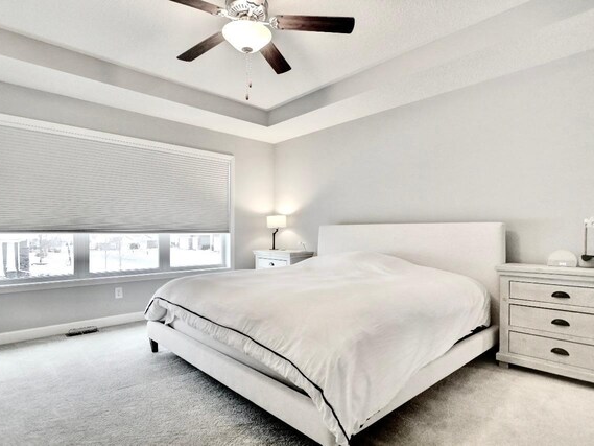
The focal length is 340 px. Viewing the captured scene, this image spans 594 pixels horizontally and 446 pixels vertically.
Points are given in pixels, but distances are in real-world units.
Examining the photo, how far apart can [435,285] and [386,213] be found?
1636 mm

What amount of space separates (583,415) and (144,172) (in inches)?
176

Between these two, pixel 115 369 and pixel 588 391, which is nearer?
pixel 588 391

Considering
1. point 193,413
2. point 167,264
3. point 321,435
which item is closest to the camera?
point 321,435

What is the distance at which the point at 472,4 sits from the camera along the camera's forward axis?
237 cm

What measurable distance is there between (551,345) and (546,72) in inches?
86.7

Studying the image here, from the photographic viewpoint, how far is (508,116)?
9.95 ft

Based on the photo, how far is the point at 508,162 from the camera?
3.04 meters

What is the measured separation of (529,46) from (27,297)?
4979mm

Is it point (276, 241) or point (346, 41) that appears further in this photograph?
point (276, 241)

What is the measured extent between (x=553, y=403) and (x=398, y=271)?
53.1 inches

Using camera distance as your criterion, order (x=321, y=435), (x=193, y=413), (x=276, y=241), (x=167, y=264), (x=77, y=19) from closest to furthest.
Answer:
1. (x=321, y=435)
2. (x=193, y=413)
3. (x=77, y=19)
4. (x=167, y=264)
5. (x=276, y=241)

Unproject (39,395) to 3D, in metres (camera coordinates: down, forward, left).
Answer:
(1.13, 2.24, 1.69)

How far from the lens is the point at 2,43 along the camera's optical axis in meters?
2.72

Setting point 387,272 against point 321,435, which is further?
point 387,272

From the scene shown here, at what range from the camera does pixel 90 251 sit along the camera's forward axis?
384 cm

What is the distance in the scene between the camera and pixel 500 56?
8.90 ft

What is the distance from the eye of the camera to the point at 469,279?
2.82 m

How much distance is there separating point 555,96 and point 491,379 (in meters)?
2.33

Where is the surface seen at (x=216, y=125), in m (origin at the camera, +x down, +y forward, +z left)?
(-1.29, 4.54, 1.07)

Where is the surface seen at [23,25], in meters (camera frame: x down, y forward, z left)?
(-1.53, 2.66, 2.12)

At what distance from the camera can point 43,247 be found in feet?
11.7

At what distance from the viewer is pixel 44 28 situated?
2.70 meters
